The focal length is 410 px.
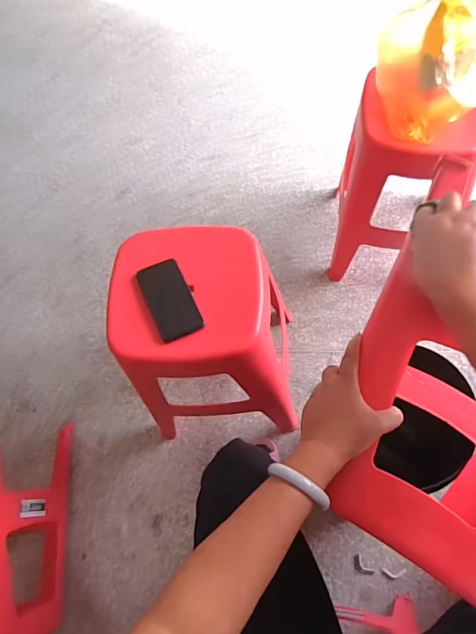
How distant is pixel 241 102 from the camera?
1680mm

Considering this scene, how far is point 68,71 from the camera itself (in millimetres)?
1808

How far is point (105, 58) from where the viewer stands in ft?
5.931

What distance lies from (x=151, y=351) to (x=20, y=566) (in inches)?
28.57

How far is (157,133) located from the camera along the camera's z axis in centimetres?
164.5

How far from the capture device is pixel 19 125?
1.763m

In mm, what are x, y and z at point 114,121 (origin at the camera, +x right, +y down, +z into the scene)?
(-419, -690, 1683)

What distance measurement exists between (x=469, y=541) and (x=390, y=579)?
65.9cm

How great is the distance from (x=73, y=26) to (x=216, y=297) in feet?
5.557

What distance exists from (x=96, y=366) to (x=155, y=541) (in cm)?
52.4

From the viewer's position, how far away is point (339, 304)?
4.062 feet

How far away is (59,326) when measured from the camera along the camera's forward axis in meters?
1.336

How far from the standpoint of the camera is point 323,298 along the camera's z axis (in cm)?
126.1

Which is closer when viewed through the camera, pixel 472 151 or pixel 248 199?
pixel 472 151

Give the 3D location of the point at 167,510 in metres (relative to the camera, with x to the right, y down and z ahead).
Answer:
(-0.170, 0.506, 1.058)

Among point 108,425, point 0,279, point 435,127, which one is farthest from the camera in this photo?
point 0,279

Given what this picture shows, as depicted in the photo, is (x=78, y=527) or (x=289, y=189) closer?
(x=78, y=527)

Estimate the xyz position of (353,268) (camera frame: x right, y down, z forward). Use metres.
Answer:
(0.385, -0.149, 1.309)

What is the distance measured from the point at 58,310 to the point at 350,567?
1.099m

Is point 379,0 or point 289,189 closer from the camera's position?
point 289,189

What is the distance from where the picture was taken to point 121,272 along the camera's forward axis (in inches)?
32.41

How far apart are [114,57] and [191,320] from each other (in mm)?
1477

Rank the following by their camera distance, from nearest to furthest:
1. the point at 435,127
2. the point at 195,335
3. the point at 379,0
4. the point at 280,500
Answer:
the point at 280,500, the point at 195,335, the point at 435,127, the point at 379,0
